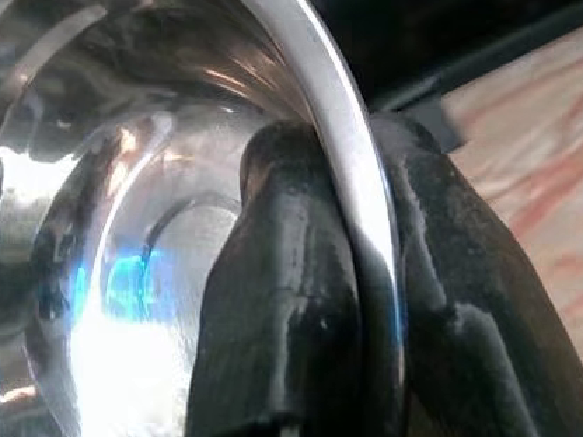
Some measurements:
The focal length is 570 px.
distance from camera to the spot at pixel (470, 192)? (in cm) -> Approximately 6.8 centimetres
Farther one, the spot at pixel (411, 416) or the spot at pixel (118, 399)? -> The spot at pixel (118, 399)
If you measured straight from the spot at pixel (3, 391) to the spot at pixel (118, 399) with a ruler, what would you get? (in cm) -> Approximately 3.1 centimetres
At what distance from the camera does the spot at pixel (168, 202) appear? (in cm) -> Approximately 14.2 centimetres
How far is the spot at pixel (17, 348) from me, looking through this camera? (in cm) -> Approximately 15.3 centimetres
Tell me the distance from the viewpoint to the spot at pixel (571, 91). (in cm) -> Approximately 63.6 centimetres
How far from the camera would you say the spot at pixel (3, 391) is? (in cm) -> Approximately 15.0 centimetres
